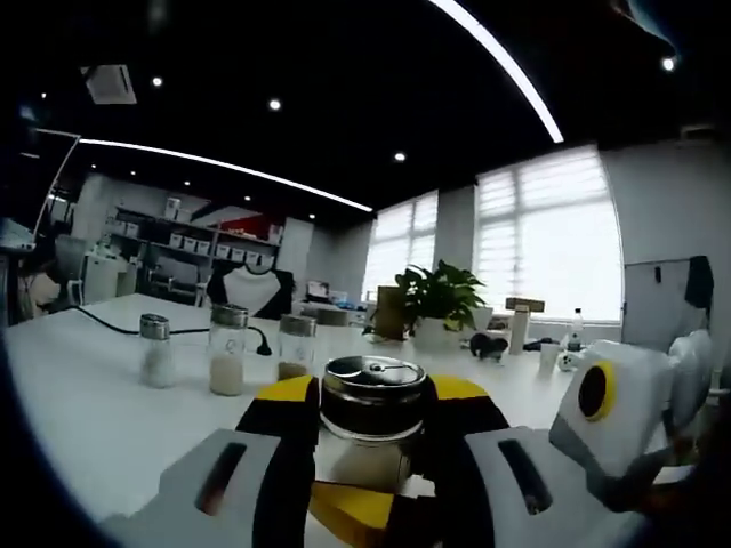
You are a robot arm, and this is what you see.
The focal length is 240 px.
- Range to the potted plant at pixel (436,303)? [metres] Round it.
- 0.9 m
- How far into the scene is the point at (195,271), counting from the camera? [metres] Round it.
- 3.7 m
- The point at (338,275) — depth? [metres] Round it.
- 5.5 m
- i need the depth for the point at (452,299)
[metres] Round it.
- 0.9 m
- What is the depth value of the point at (572,348)? [metres] Round it.
- 0.7 m
- At what distance from the camera does the point at (348,297) appear? [metres] Round it.
- 5.0 m
- please estimate depth for the point at (322,268)
[metres] Round it.
- 5.5 m
